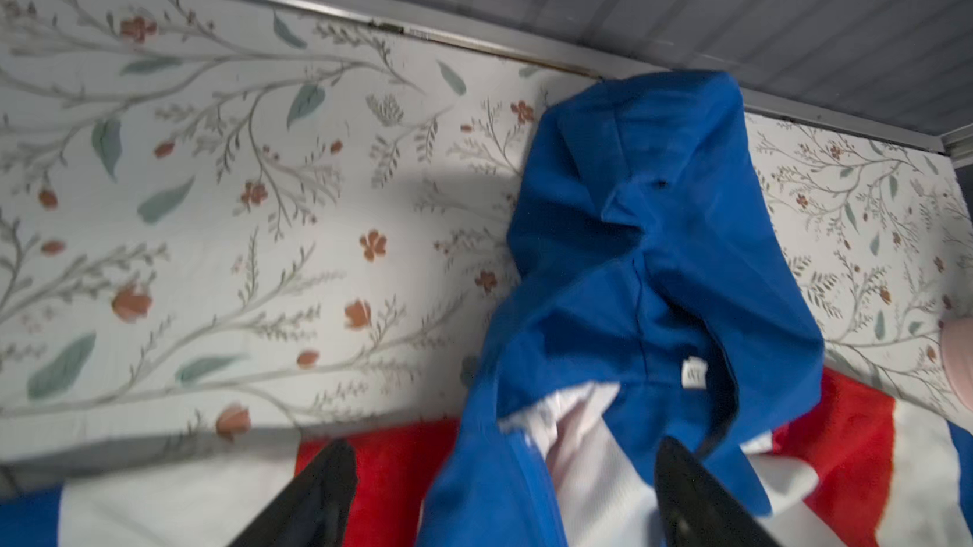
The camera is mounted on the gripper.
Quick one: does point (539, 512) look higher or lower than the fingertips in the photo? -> lower
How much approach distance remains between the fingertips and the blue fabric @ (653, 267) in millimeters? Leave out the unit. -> 170
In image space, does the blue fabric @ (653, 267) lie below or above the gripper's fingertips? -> above
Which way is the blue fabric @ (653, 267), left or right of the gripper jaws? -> right
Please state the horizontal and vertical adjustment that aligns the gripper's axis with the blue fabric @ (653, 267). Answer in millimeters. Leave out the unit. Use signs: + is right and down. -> 106, 54
